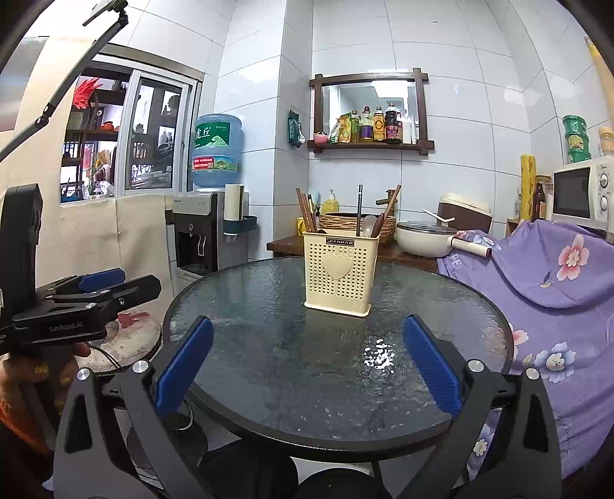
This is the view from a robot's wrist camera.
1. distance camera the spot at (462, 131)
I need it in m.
1.040 metres
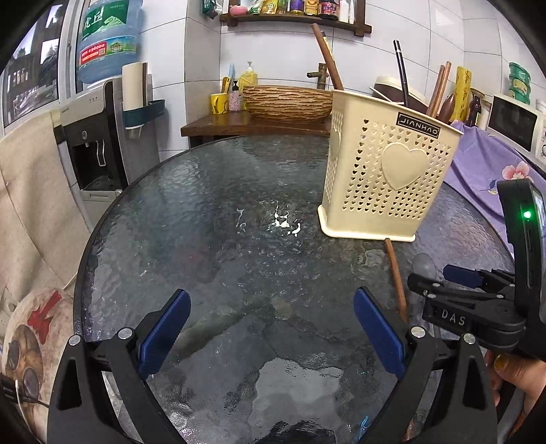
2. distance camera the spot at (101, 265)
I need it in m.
0.179 metres
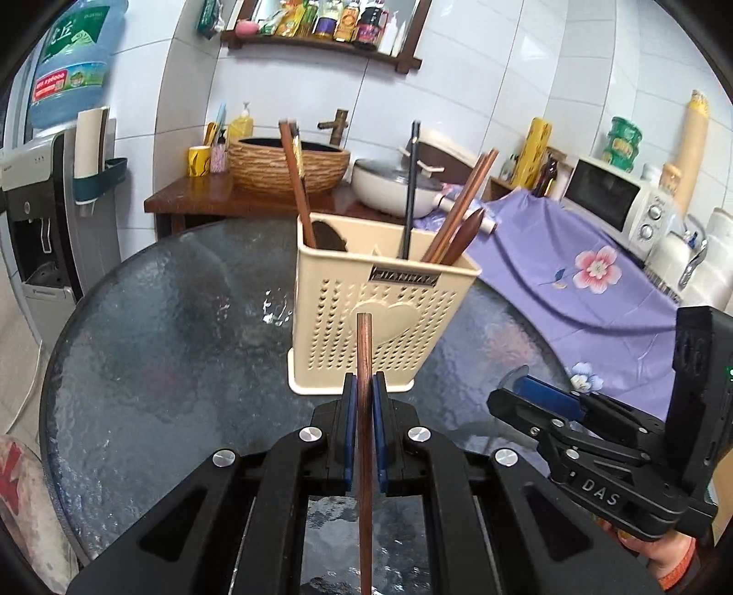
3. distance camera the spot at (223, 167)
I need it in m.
0.826 metres
